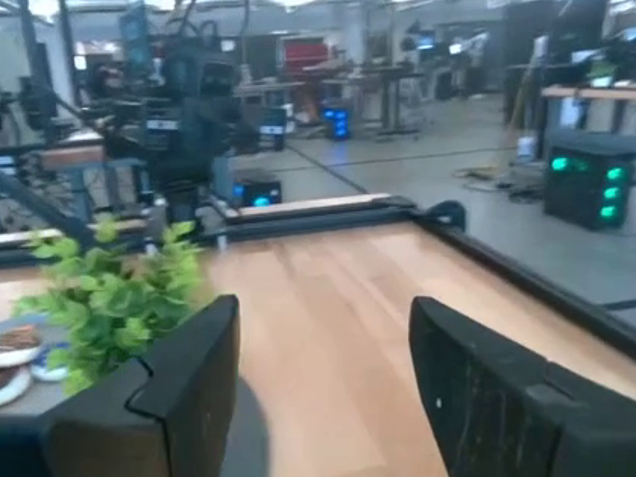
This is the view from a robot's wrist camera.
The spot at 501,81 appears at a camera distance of 16.2 feet.
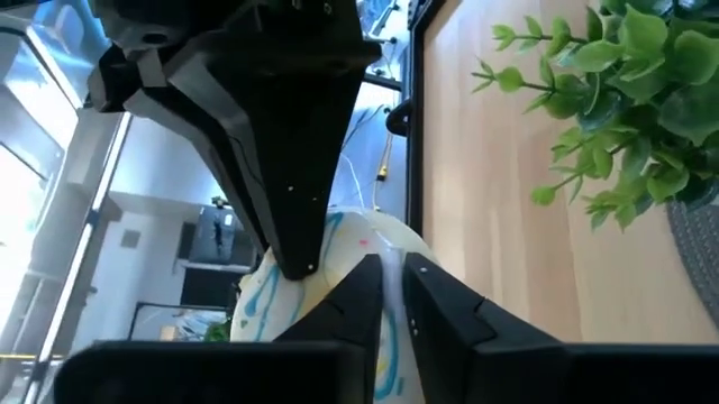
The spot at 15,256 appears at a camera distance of 10.3 feet.
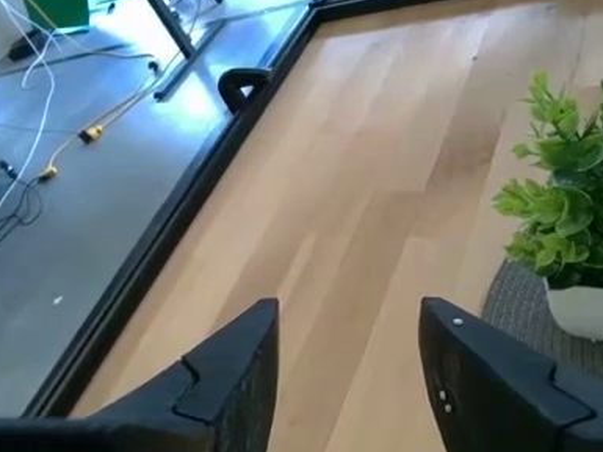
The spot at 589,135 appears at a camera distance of 0.7 feet.
